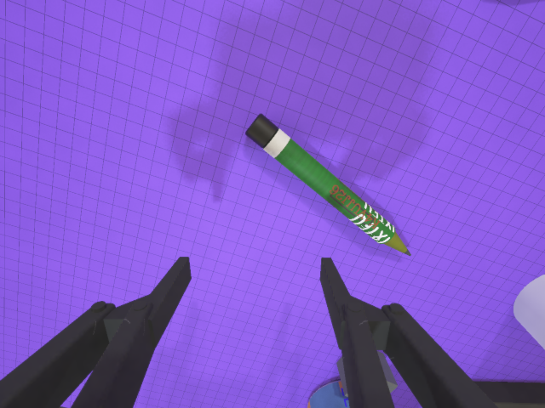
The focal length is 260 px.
Report the marker's offset above or below the gripper's aim line in the tool frame.
Jog 3.5 cm up.

How far must the end effector move forward until its tips are level with the marker?
The marker is 4.2 cm ahead.

nearest to the jaws — the spot at pixel column 235, row 16 or the spot at pixel column 247, row 273?
It would be the spot at pixel column 247, row 273.

In which direction and by how much should the end effector translate sideways to align with the marker?
4.0 cm right, roughly.

From the hand camera, give the spot at pixel column 254, row 323's vertical offset from the gripper centerline.
I'd say 9.3 cm down.

Camera distance of the spot at pixel column 254, row 323?
It's roughly 22.3 cm from the lens.

